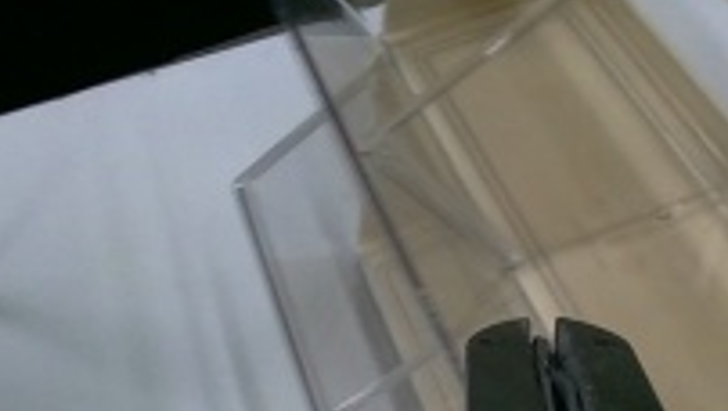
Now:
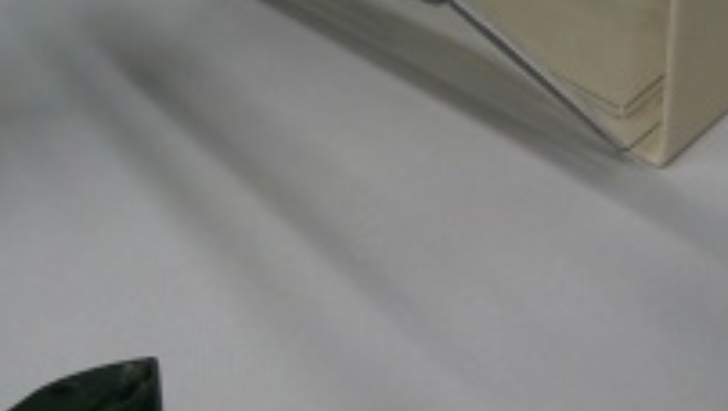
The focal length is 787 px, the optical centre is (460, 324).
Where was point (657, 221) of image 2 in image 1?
out of view
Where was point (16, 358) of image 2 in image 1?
out of view
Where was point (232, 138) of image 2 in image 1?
out of view
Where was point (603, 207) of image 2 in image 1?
out of view
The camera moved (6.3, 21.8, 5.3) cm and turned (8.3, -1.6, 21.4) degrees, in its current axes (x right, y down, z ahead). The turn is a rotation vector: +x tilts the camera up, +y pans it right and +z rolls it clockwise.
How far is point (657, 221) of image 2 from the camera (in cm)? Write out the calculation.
Match in image 1: out of view, so can't triangulate
Depth by eye ≈ 20.8 cm
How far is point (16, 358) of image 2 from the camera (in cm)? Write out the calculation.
Match in image 1: out of view, so can't triangulate
Depth by eye ≈ 25.1 cm
